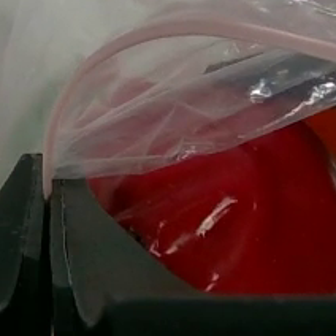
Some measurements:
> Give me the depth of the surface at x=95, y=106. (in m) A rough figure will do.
I'd say 0.14 m.
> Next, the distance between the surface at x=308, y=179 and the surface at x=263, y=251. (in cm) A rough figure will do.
Somewhere around 2 cm.
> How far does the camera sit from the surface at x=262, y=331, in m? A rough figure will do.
It's about 0.04 m away.
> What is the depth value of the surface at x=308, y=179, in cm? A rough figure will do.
Somewhere near 16 cm.
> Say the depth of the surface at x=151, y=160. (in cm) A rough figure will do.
Depth: 14 cm.
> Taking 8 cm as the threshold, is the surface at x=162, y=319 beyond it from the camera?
No.
